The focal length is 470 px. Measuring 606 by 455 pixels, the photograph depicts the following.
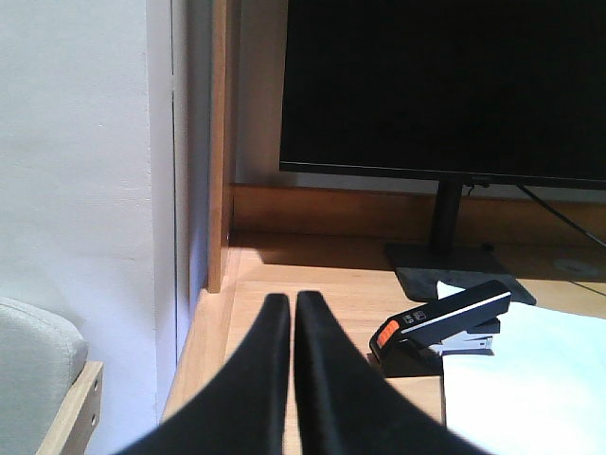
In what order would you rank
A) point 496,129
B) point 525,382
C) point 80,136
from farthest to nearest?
point 496,129 → point 80,136 → point 525,382

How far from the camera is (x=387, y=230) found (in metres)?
0.813

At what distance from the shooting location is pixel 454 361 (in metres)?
0.488

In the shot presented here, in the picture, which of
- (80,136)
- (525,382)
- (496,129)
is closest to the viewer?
(525,382)

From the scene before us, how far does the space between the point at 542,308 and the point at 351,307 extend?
24.5 centimetres

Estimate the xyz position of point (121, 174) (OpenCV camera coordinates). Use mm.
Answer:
(-195, -37, 546)

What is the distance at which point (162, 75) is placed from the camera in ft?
1.876

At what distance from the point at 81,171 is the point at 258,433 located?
53.9 centimetres

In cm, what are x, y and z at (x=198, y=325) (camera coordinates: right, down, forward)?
(-10.4, 13.3, 53.1)

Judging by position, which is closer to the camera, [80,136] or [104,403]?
[80,136]

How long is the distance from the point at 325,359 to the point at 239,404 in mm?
20

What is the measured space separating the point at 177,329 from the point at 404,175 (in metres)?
0.412

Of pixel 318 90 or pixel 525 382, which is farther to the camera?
pixel 318 90

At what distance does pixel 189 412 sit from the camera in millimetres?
68

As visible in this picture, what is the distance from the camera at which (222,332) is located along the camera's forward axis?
1.714 ft

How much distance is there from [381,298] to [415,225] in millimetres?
225

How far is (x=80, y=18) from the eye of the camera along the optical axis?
1.617 ft

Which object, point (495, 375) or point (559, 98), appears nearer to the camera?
point (495, 375)

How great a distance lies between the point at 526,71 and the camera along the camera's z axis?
0.581 meters

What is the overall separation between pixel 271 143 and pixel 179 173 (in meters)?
0.178

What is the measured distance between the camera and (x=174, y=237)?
68.7 centimetres

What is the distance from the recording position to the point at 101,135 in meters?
0.531

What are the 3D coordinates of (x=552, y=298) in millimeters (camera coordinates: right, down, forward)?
(358, 125, 653)
